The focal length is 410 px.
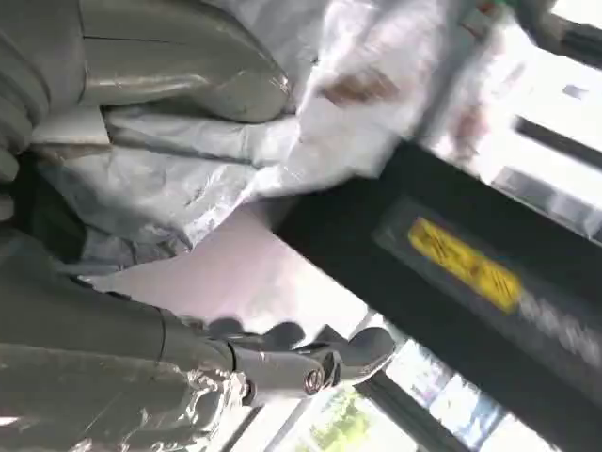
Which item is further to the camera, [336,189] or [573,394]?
[336,189]

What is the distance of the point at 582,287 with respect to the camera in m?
0.292

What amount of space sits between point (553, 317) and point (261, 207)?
0.830ft

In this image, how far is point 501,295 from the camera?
0.311 meters

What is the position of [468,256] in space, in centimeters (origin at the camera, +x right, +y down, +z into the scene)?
(13.3, 2.4, 32.7)

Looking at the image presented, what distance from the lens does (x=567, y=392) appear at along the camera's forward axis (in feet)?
0.928

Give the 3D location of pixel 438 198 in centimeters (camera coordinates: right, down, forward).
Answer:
(11.6, -2.3, 34.6)

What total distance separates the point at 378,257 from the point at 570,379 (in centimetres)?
16.0

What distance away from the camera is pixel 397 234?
0.354 m

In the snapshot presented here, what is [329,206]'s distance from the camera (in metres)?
0.387

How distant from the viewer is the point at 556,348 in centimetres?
29.1

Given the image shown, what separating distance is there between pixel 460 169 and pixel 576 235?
0.097 metres

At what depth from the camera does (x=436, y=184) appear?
0.349 m

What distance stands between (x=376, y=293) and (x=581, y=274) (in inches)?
5.87

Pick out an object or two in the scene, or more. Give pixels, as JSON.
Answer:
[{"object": "parcel", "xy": [200, 180]}]

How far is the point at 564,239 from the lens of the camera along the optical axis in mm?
303

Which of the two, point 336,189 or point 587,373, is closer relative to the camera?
point 587,373
